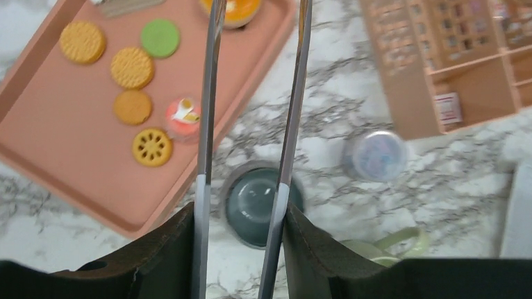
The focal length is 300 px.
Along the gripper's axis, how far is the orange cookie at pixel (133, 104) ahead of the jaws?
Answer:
19.8 cm.
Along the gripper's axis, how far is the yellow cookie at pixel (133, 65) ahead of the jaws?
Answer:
23.1 cm.
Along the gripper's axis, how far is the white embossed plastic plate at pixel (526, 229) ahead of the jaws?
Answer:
10.1 cm.
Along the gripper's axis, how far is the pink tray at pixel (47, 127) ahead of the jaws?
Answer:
18.3 cm.
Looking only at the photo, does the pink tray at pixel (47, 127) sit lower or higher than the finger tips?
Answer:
Higher.
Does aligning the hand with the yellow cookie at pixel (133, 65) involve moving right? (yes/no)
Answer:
No.
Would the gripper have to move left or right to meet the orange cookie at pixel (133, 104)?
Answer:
Left.
